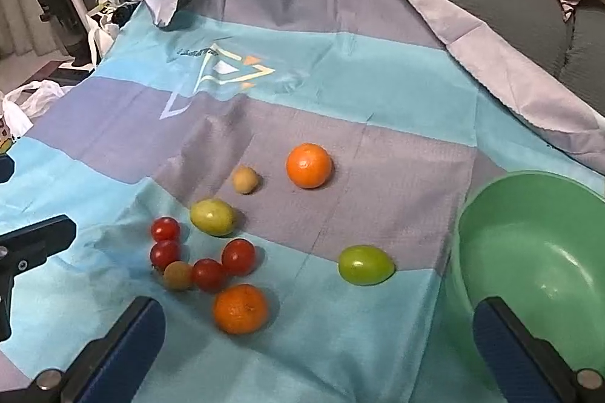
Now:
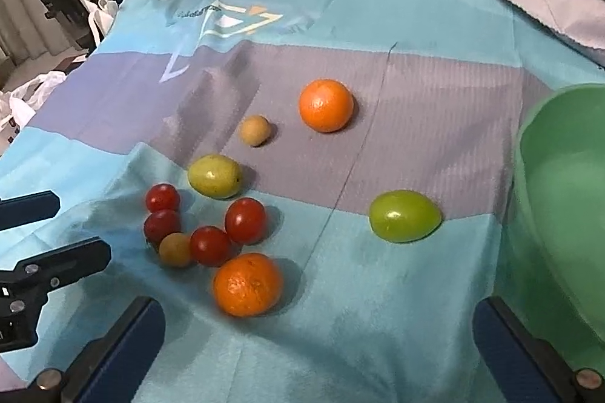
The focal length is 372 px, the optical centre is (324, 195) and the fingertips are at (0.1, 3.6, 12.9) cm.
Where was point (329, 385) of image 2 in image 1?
[305, 388]
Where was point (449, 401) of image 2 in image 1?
out of view
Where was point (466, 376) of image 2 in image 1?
[406, 388]
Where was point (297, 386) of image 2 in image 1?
[280, 388]
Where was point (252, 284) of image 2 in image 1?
[248, 309]
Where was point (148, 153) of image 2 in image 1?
[154, 188]
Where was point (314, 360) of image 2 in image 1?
[293, 369]
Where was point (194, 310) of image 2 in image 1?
[193, 325]
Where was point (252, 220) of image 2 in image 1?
[244, 257]
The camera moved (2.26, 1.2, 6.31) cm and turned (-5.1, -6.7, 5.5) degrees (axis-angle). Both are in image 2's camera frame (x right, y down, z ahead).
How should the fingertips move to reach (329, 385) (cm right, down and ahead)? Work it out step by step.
Same point in image 1: (305, 388)
Lens distortion: too large to triangulate
Depth: about 16.8 cm
Right of the camera: about 0.3 cm
Down from the camera: about 9.5 cm
From the fingertips = (right, down, depth) - fingertips = (0.3, 9.5, 16.8) - (0.1, 3.6, 12.9) = (0.2, 5.9, 3.9) cm
Would closing now pinch that exact spot? no
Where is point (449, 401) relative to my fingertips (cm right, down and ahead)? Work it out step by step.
Same point in image 1: out of view, so can't triangulate
Depth: about 15.5 cm
Right of the camera: about 6.1 cm
Down from the camera: about 10.1 cm
From the fingertips = (right, down, depth) - fingertips = (6.1, 10.1, 15.5) - (0.1, 3.6, 12.9) = (6.0, 6.5, 2.6) cm
Would closing now pinch that exact spot? no
